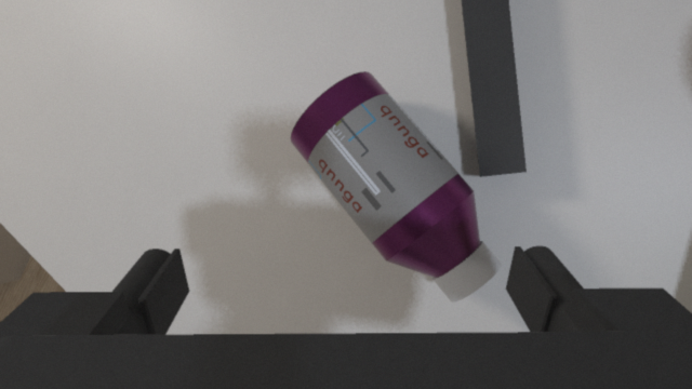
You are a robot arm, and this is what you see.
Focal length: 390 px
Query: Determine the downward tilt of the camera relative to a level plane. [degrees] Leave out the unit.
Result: 71
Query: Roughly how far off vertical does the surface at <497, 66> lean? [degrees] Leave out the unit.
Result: 90
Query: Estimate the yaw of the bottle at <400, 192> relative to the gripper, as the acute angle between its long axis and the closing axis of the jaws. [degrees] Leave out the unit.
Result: 50
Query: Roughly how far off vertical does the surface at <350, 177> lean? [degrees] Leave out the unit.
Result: 72
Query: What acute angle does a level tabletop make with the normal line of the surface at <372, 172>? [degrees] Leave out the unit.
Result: 88
